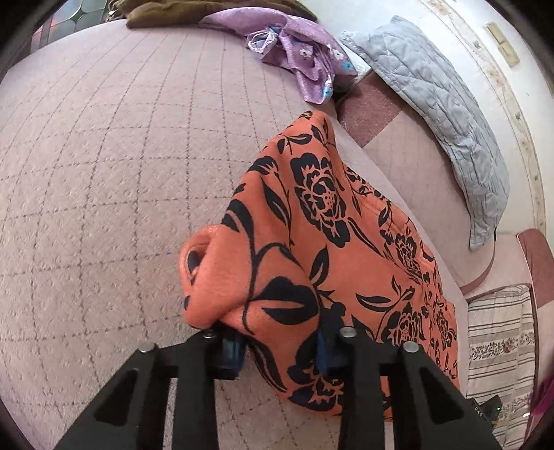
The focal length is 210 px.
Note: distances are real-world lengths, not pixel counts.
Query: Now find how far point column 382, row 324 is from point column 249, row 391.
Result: about 4.2 inches
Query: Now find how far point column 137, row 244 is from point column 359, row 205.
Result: about 8.8 inches
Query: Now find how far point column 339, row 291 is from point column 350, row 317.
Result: about 0.8 inches
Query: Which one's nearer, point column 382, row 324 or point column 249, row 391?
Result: point column 249, row 391
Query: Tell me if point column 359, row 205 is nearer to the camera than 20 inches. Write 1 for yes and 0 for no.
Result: 1
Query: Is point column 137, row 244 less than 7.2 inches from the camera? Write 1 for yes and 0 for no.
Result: 1
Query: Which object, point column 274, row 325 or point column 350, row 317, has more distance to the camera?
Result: point column 350, row 317
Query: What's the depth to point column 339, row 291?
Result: about 5.5 inches
